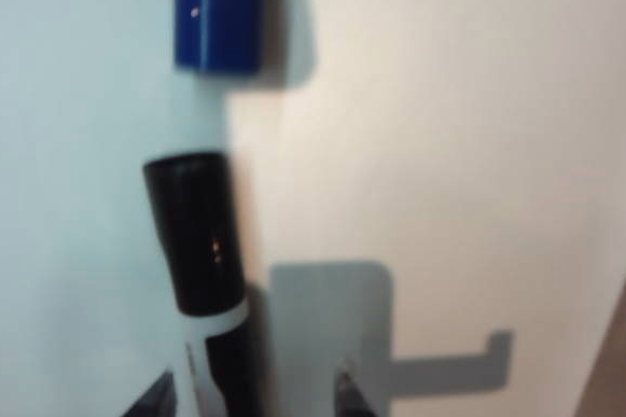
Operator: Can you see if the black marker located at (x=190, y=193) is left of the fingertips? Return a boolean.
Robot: true
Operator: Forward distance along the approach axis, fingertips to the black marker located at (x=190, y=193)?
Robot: roughly 2.0 centimeters
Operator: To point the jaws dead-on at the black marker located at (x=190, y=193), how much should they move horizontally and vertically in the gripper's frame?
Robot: left by 1.3 centimeters and up by 3.3 centimeters
